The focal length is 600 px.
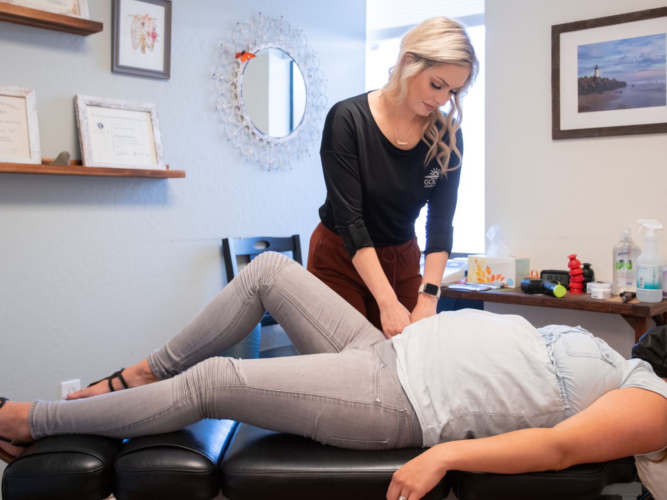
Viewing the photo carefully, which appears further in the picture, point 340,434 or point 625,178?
point 625,178

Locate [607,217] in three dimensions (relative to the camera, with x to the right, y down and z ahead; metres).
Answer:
(1.03, -0.12, 2.24)

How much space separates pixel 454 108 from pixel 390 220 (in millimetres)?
375

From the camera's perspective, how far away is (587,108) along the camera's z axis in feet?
7.36

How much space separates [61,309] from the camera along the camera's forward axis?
7.29 ft

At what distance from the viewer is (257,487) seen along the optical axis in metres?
1.24

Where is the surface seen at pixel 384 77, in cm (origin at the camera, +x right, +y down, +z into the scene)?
(29, -97, 337)

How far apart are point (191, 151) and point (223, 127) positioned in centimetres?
21

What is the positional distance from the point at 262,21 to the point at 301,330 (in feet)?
5.88

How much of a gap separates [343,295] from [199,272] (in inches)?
40.2

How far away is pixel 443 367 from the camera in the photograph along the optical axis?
133cm

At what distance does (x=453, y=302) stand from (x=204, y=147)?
4.20ft

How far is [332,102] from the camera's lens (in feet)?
10.4

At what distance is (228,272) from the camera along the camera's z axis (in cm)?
265

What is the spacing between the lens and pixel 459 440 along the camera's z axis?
4.02 ft

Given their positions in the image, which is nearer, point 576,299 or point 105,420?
point 105,420

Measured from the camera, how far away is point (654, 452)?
1236mm

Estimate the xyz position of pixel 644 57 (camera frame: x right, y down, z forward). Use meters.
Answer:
(1.10, -0.68, 2.10)

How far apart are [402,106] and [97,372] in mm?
1532

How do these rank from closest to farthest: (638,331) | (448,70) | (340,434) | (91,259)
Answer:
(340,434) → (448,70) → (638,331) → (91,259)

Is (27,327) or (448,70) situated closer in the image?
(448,70)

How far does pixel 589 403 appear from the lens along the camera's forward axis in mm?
1286

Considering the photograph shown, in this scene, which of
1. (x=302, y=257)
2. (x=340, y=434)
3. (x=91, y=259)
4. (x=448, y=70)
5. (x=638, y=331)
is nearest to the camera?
(x=340, y=434)
